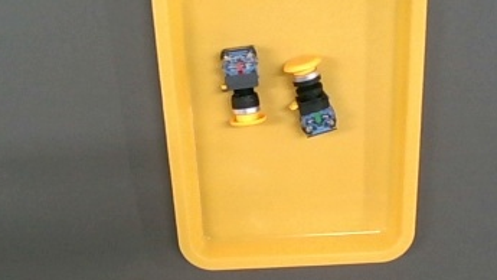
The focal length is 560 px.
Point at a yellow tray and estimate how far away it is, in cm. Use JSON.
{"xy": [267, 195], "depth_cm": 63.8}
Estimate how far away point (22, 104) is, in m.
0.60
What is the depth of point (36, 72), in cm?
58.9
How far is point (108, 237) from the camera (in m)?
0.66
